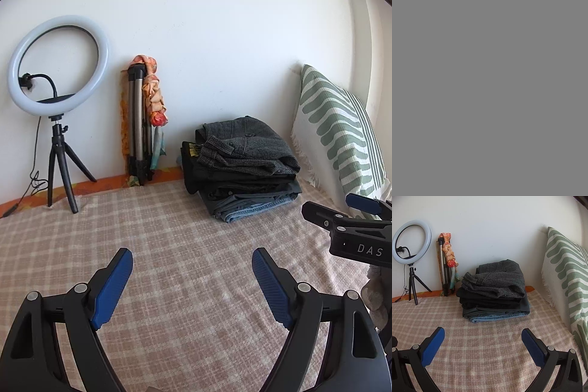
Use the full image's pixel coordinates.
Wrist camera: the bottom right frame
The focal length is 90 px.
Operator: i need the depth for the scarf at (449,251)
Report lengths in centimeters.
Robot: The scarf at (449,251) sits about 34.8cm away.
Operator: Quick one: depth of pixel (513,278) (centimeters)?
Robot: About 26.9cm.
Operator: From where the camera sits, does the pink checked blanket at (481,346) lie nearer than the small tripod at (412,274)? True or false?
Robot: true
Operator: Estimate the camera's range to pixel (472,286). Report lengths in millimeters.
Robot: I'd estimate 271mm.
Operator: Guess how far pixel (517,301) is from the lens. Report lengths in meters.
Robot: The depth is 0.284m.
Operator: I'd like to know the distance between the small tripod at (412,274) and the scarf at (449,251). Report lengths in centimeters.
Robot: Looks like 22.3cm.
